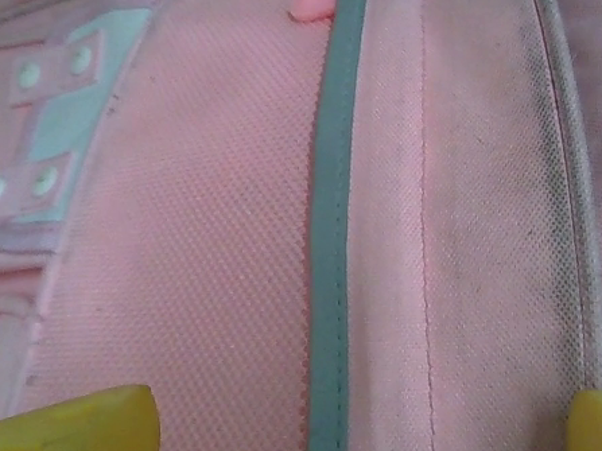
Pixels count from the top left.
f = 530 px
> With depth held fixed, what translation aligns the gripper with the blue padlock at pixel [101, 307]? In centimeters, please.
There isn't a blue padlock in this view.
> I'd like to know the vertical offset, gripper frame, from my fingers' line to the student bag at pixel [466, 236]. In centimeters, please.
up by 2 cm
